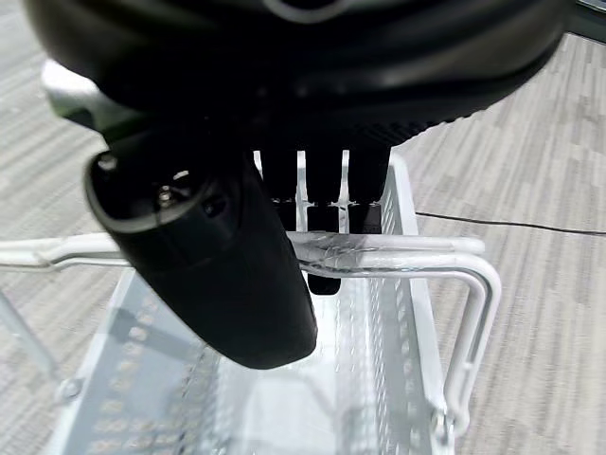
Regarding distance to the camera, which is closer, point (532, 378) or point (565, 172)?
point (532, 378)

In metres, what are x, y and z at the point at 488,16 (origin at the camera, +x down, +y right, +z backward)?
(-0.034, 0.029, -0.044)

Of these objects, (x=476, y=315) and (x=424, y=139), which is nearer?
(x=476, y=315)

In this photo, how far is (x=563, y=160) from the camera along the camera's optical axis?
959 millimetres

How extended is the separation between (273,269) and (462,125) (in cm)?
121.7

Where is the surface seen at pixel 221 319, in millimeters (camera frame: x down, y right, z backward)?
(18, -18, -63)

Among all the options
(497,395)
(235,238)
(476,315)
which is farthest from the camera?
(497,395)

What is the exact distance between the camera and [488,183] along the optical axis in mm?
894

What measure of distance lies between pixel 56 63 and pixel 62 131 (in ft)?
4.713

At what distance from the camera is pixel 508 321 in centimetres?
65.8

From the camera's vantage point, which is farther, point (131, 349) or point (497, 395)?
point (497, 395)

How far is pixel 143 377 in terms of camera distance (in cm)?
27.1

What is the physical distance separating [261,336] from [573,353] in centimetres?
84.8

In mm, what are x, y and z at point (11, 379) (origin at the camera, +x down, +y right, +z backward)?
(308, -629, -602)

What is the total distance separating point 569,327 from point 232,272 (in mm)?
888

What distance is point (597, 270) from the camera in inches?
28.91

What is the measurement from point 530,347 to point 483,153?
638mm

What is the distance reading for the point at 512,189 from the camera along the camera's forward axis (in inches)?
34.80

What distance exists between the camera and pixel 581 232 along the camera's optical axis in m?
0.801

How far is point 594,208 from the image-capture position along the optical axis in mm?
853

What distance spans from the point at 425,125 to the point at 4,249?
0.205 meters

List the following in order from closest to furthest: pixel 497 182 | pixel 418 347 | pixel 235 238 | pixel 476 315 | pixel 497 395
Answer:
pixel 235 238, pixel 476 315, pixel 418 347, pixel 497 395, pixel 497 182

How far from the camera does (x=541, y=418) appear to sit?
1.812ft
